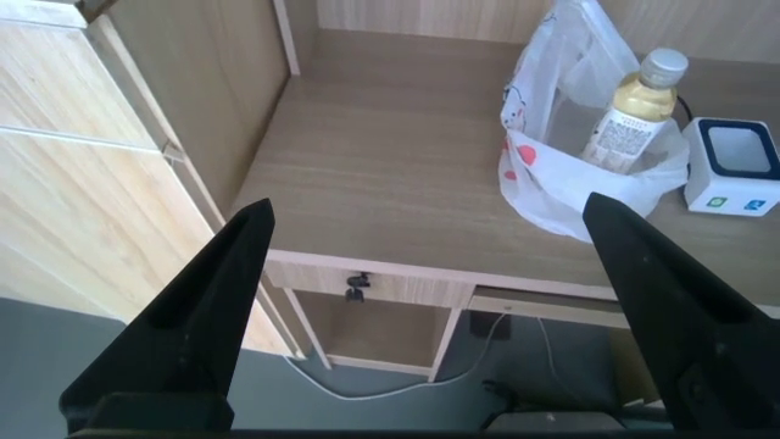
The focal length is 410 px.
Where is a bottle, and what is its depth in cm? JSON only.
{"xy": [640, 110], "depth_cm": 42.1}
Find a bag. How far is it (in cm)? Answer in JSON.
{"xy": [578, 60], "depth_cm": 58.7}
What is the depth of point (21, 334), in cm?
115.9
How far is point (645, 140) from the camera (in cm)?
44.4
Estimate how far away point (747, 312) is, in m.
0.080
